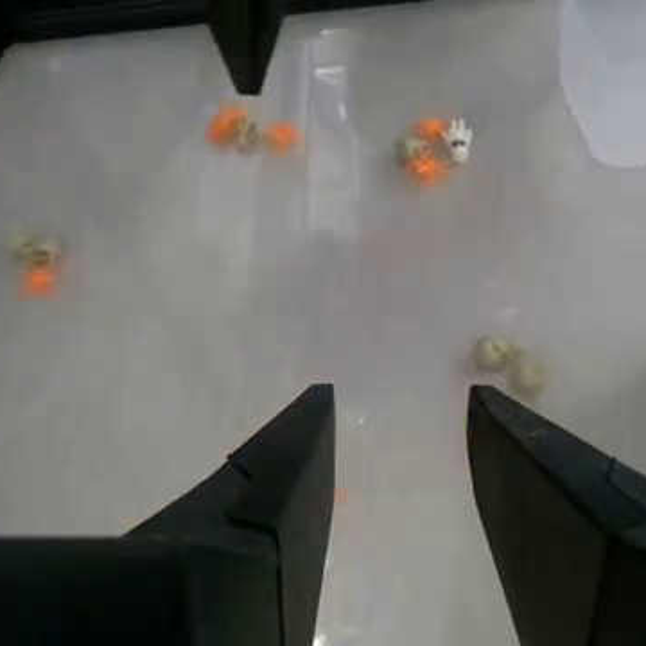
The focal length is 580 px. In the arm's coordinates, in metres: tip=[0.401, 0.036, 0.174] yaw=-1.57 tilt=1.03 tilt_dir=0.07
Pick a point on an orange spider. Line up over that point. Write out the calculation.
Orange spider: at (225, 124)
Where the gripper would land: (430, 614)
Error right in the image ~ -0.132 m
Error up in the image ~ 0.337 m
Image right, in the arm's axes = (cos(yaw), sin(yaw)) = (cos(-1.57), sin(-1.57)) = (0.001, -1.000)
Image up, in the arm's axes = (-sin(yaw), cos(yaw)) = (1.000, 0.001)
Move = error right * image right + error up * image up = -0.132 * (0.001, -1.000) + 0.337 * (1.000, 0.001) = (0.337, 0.132) m
Goal = tip + move = (0.401, 0.036) + (0.337, 0.132) = (0.738, 0.168) m
Length of the move = sqrt(0.337**2 + 0.132**2) = 0.362 m
Lined up to begin with (within 0.02 m)? 0.362 >= 0.02, so no
